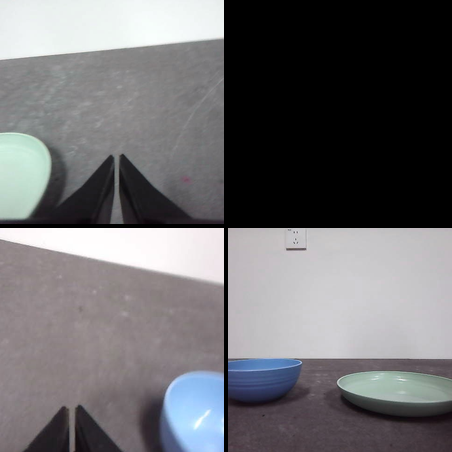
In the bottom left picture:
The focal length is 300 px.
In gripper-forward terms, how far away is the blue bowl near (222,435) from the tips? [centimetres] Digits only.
14.2

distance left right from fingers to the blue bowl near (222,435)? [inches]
right: 5.8

